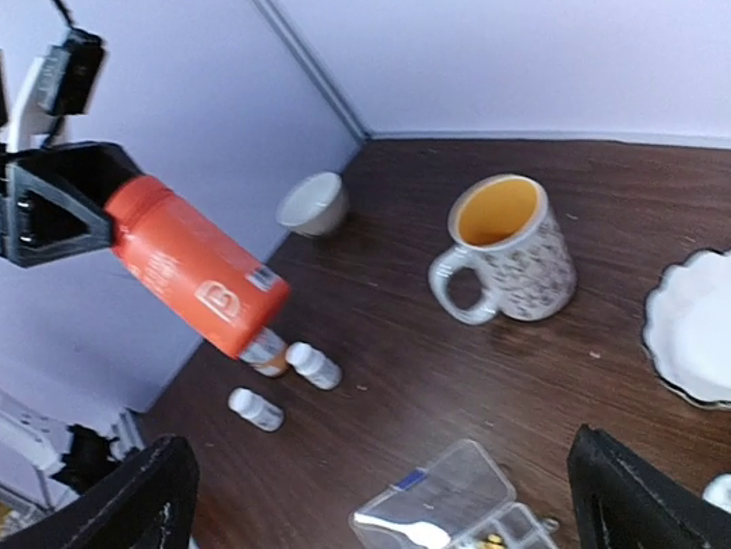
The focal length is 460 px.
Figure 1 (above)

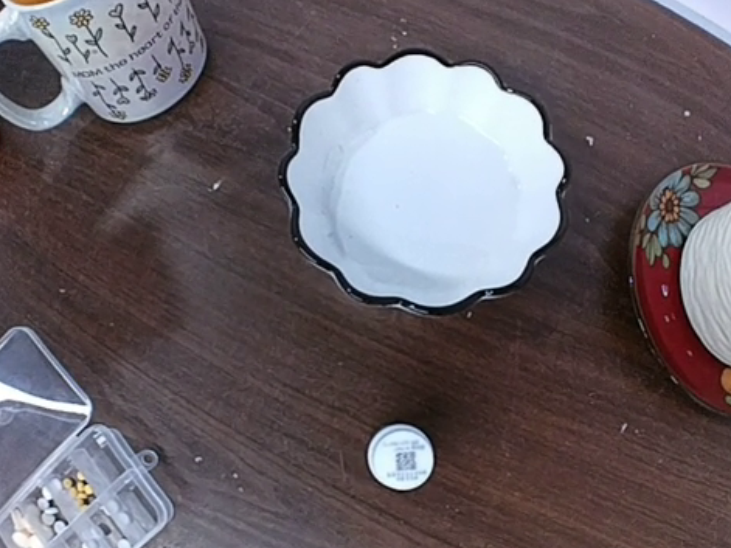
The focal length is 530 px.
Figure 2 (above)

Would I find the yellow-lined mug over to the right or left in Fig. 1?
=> right
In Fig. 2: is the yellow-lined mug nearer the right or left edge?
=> left
